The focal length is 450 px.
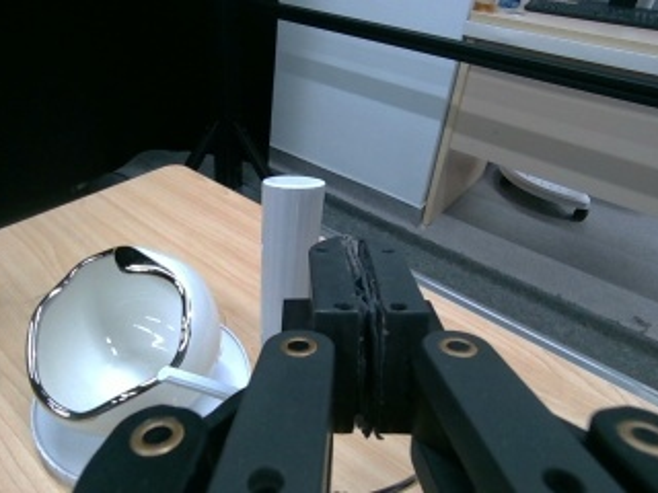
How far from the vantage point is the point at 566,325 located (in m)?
1.338

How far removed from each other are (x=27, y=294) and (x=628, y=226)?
2055 millimetres

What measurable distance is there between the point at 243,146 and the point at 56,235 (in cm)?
118.2

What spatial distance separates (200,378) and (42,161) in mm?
1443

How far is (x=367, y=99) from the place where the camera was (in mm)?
1585

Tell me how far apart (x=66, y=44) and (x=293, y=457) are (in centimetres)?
156.0

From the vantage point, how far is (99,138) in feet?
4.792

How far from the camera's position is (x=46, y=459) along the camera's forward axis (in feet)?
0.991

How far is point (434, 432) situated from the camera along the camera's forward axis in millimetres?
70

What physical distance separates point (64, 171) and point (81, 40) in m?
0.408

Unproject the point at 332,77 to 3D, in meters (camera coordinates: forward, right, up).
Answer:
(1.626, 0.010, 0.617)

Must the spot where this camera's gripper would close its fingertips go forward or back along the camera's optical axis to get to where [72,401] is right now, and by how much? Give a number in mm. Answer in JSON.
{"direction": "forward", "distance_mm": 194}

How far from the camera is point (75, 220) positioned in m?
0.548

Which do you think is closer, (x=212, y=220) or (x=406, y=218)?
(x=212, y=220)

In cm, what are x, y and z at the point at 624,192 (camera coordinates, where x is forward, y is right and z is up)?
(127.2, 82.3, 15.2)

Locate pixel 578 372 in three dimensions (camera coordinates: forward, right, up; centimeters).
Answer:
(43.0, 23.6, -12.0)

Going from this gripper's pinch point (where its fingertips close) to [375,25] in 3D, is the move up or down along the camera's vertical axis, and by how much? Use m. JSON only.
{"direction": "up", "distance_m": 0.581}

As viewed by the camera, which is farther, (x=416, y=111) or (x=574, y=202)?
(x=574, y=202)

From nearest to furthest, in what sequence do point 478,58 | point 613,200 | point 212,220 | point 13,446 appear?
point 13,446 < point 212,220 < point 478,58 < point 613,200

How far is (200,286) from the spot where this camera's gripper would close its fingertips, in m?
0.232

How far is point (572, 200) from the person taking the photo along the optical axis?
179.1 cm

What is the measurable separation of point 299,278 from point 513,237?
66.14 inches

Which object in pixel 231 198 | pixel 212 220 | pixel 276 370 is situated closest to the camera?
pixel 276 370

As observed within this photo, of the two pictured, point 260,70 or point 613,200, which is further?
point 260,70

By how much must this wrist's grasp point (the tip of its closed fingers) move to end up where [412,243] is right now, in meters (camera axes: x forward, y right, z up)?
(1.488, 0.289, 0.017)

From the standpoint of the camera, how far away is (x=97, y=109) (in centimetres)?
142.0

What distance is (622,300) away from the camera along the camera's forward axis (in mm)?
1452
